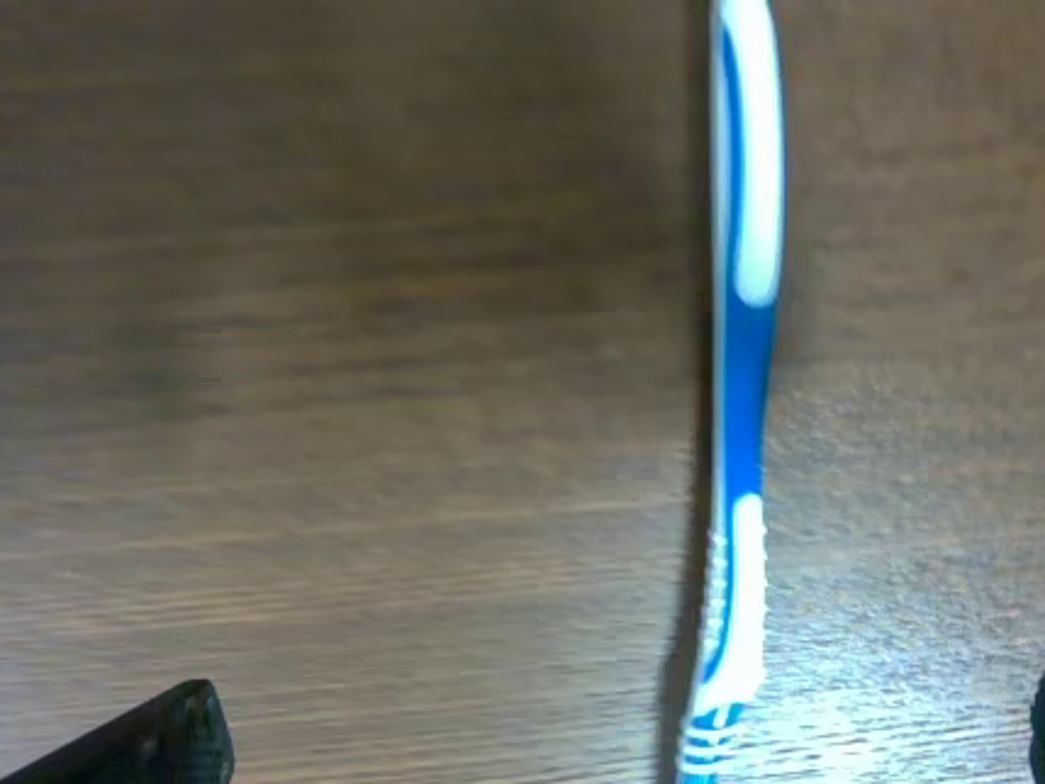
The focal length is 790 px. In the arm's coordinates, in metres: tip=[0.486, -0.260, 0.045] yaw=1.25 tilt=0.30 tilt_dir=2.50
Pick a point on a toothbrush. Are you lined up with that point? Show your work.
Toothbrush: pixel (749, 93)
Going straight down, the gripper lands at: (582, 589)
Offset right in the image ≈ 0.025 m
Offset up in the image ≈ 0.083 m
Image right, in the arm's axes = (cos(yaw), sin(yaw)) = (cos(1.25), sin(1.25)) = (0.315, 0.949)
Image up, in the arm's axes = (-sin(yaw), cos(yaw)) = (-0.949, 0.315)
Move = offset right × image right + offset up × image up = 0.025 × (0.315, 0.949) + 0.083 × (-0.949, 0.315) = (-0.071, 0.050) m
Goal = tip + move = (0.486, -0.260) + (-0.071, 0.050) = (0.415, -0.210) m
Distance to move = √((-0.071)² + 0.050²) = 0.087 m
Lined up (within 0.02 m)? 0.087 ≥ 0.02, so no
